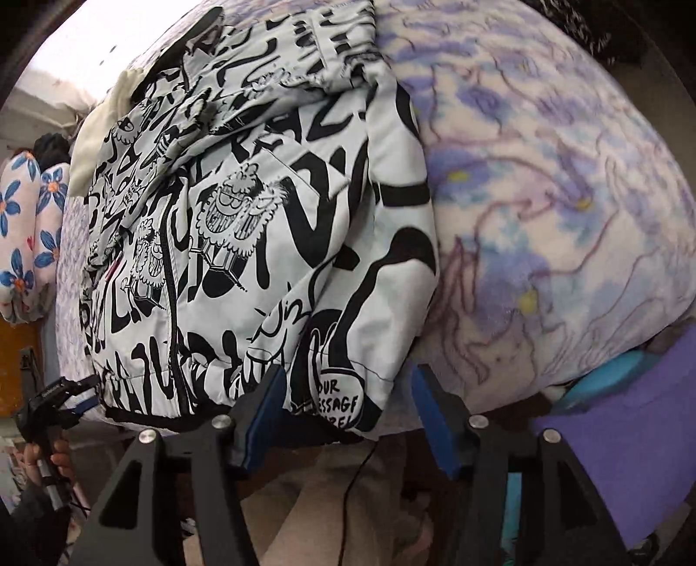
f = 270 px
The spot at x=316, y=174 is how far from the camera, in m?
approx. 0.177 metres
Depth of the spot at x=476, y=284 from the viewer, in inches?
approx. 5.6 inches
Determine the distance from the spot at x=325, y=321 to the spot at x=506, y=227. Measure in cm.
approx. 12.4 centimetres
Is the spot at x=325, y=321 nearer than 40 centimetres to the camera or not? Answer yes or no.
yes
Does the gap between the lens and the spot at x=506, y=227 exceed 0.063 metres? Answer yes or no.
yes
